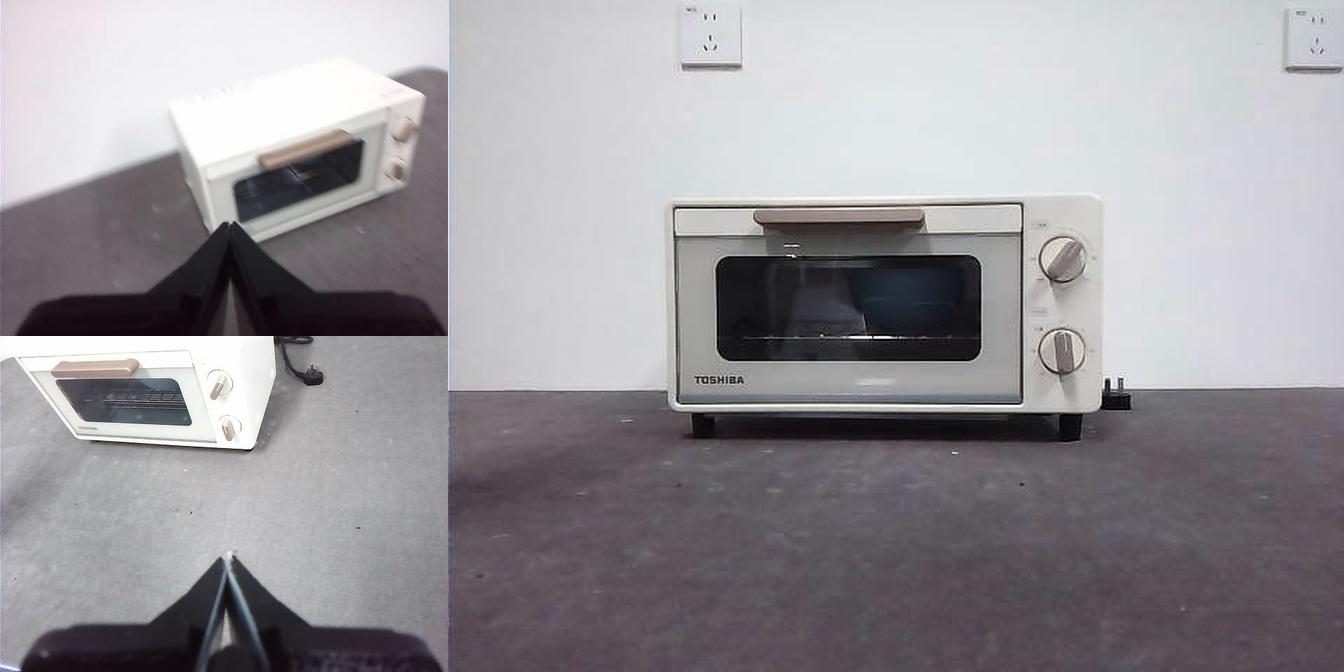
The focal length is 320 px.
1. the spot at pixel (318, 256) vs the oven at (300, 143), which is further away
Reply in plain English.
As for the spot at pixel (318, 256) and the oven at (300, 143), the farther away is the spot at pixel (318, 256).
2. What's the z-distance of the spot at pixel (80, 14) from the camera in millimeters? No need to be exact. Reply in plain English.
The camera is separated from the spot at pixel (80, 14) by 559 mm.
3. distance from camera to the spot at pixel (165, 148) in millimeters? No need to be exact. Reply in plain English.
The distance between the lens and the spot at pixel (165, 148) is 775 mm.
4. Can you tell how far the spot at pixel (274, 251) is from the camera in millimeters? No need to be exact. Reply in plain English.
The spot at pixel (274, 251) lies at roughly 534 mm from the camera.
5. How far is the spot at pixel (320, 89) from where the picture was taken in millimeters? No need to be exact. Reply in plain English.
The distance from the camera to the spot at pixel (320, 89) is 526 mm.
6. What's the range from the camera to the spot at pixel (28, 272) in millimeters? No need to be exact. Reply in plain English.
The z-distance from the camera to the spot at pixel (28, 272) is 551 mm.
